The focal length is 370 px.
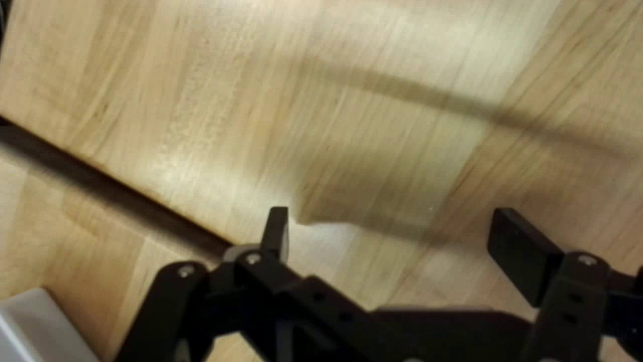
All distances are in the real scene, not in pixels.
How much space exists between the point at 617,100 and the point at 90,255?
0.268m

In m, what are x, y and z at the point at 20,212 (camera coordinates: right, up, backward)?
(-0.175, -0.018, -0.214)

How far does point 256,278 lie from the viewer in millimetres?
104

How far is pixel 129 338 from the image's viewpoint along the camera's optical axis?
0.082 meters

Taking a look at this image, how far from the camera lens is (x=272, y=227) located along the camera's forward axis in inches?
5.31

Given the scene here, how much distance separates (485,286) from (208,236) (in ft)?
0.460

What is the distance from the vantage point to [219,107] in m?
0.184

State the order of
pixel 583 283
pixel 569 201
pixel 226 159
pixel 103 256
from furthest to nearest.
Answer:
pixel 103 256
pixel 226 159
pixel 569 201
pixel 583 283

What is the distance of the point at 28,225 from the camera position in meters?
0.214

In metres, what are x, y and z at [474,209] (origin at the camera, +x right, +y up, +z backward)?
(0.068, -0.013, -0.165)

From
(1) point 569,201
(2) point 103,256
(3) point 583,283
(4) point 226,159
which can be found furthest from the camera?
(2) point 103,256

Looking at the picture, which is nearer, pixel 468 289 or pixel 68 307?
pixel 468 289

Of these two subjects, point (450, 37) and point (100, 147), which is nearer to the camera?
point (450, 37)

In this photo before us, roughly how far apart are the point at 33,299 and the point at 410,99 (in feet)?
0.736

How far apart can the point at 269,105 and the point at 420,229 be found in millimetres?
93

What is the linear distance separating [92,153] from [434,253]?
7.43 inches

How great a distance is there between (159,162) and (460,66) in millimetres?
155

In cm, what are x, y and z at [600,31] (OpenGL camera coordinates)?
(11.0, 5.9, -14.6)

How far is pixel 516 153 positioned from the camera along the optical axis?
15.8 centimetres

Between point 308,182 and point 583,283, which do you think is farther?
point 308,182

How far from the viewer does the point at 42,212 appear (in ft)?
0.692

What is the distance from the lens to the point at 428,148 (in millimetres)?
165

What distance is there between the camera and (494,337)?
8.5 centimetres
